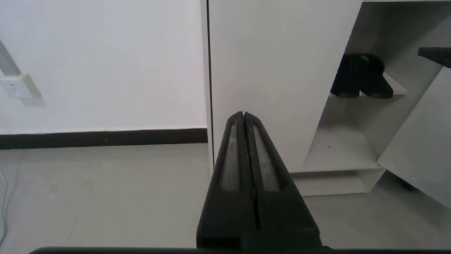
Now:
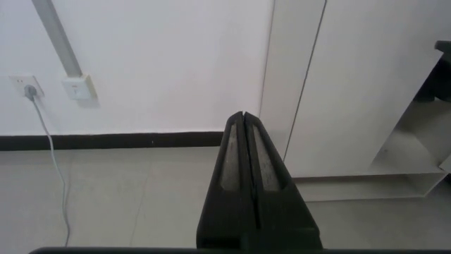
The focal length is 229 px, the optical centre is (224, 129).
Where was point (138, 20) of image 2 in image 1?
[67, 18]
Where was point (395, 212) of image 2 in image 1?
[339, 208]
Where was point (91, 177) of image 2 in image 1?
[38, 176]
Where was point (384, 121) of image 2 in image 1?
[305, 116]
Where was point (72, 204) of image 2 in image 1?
[14, 202]
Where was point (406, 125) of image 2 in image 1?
[354, 121]
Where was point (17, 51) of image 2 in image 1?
out of view
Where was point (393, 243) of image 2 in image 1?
[331, 239]
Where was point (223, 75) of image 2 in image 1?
[162, 73]
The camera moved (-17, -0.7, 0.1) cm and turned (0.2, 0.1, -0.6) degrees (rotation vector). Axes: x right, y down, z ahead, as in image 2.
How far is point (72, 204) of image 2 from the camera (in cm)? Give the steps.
Same point in image 1: (14, 202)
Lens distortion: small
With the camera's turn undone = (14, 202) rotated by (-0.2, -0.1, 0.6) degrees = (12, 201)
Shift in x = 12 - 72 = -60 px
Pixels from centre = 12 - 224 = -212 px
Depth = (focal length × move right - pixels from centre × move ahead) / shift = (229 × (-17) - (-212) × 0.1) / (-60) = (-3893 - (-21.2)) / (-60) = -3871.8 / (-60) = 64.5 cm
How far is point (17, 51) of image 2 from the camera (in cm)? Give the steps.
Same point in image 1: out of view, so can't triangulate
Depth ≈ 55.8 cm
